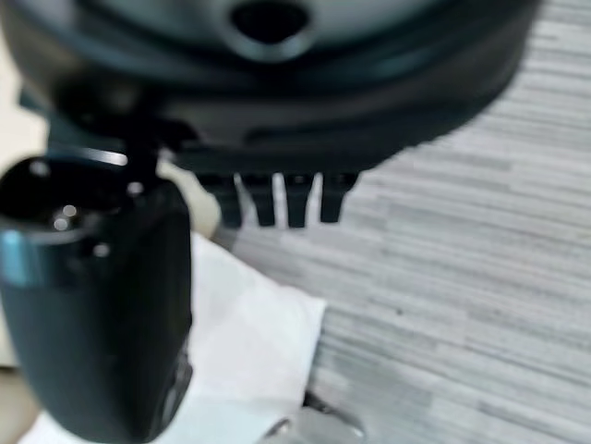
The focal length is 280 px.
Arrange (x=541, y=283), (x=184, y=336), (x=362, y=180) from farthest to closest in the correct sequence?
(x=362, y=180), (x=541, y=283), (x=184, y=336)

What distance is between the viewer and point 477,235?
625 millimetres

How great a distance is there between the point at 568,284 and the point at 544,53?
69.7 cm

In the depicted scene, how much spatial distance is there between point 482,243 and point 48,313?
2.379 feet

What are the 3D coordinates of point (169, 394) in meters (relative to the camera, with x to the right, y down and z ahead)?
(-0.048, 0.062, 0.107)

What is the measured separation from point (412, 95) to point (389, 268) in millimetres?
618

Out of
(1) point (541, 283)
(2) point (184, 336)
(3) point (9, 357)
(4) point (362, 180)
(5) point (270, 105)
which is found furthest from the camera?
(4) point (362, 180)

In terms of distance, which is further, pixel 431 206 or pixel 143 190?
pixel 431 206

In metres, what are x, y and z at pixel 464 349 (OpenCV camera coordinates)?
(0.329, 0.227, 0.539)

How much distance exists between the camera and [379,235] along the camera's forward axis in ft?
2.188

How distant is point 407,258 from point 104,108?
653 mm

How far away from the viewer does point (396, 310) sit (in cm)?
59.0

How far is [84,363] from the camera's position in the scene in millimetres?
74

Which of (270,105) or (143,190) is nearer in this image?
(270,105)

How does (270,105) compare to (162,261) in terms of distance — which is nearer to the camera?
(270,105)

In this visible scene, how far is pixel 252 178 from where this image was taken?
0.343 feet

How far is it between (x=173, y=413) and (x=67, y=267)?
86mm

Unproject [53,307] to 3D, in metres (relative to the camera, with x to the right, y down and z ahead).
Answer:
(-0.055, 0.017, 0.064)

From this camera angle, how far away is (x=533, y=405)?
0.484 metres

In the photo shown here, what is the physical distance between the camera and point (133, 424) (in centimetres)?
9.2

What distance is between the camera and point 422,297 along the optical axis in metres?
0.592

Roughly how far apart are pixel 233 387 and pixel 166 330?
343mm

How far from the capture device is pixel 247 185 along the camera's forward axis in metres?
0.109
